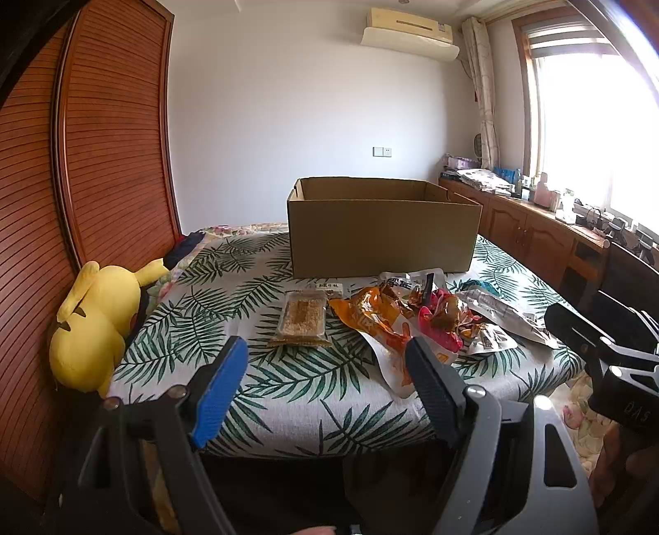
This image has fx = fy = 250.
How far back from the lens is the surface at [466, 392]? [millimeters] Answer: 69 millimeters
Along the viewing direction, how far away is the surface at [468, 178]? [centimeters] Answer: 164.7 centimeters
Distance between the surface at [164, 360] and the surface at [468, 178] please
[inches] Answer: 81.8 inches
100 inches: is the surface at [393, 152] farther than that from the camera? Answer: no
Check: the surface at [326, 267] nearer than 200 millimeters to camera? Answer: no
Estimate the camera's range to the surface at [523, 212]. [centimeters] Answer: 117.7 centimeters
